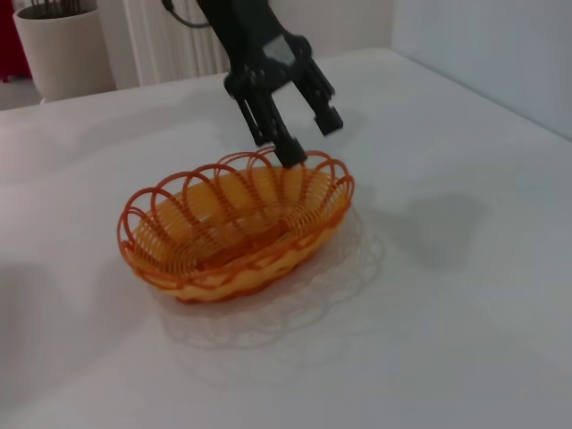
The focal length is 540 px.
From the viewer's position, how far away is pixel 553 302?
1.092ft

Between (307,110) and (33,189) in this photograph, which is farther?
(307,110)

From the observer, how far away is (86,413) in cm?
28.3

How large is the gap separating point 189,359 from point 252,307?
0.175 feet

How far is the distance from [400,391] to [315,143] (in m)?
0.303

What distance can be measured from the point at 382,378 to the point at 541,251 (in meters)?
0.161

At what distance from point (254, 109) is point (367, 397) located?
197 mm

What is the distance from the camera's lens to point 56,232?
427 millimetres

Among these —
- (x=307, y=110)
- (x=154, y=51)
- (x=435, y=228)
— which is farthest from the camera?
(x=154, y=51)

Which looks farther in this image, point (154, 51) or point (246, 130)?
point (154, 51)

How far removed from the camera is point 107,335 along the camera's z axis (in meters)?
0.329

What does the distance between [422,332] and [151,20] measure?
1210 millimetres

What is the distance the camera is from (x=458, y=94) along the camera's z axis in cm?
62.5

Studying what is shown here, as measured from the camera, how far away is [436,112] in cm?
58.6

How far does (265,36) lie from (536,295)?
239mm

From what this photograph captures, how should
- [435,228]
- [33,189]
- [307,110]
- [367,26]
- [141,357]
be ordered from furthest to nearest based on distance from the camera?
[367,26]
[307,110]
[33,189]
[435,228]
[141,357]

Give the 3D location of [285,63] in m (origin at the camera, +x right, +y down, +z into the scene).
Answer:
(-0.004, -0.101, 0.361)

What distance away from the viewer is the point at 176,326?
13.06 inches

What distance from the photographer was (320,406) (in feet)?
0.914

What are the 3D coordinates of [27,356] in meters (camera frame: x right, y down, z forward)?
(-0.155, 0.082, 0.319)

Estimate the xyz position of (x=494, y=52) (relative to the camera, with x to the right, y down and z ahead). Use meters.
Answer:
(0.216, -0.174, 0.581)

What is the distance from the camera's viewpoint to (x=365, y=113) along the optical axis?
593mm

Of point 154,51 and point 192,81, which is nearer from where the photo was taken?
point 192,81
